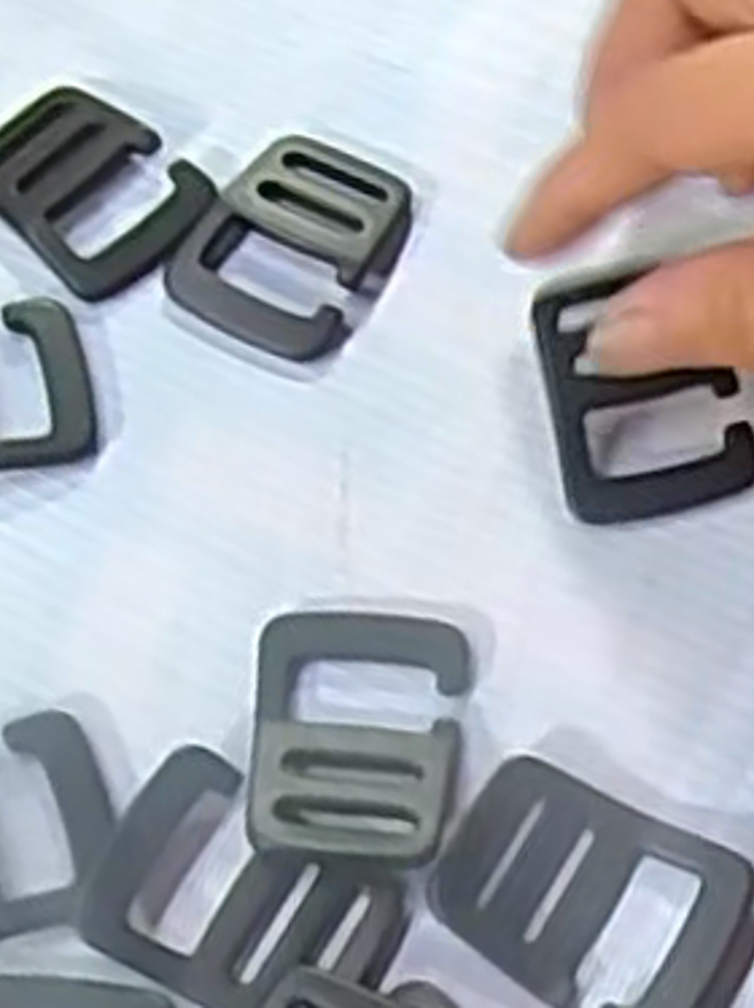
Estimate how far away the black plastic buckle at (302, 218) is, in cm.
31.3
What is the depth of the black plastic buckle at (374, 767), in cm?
27.0
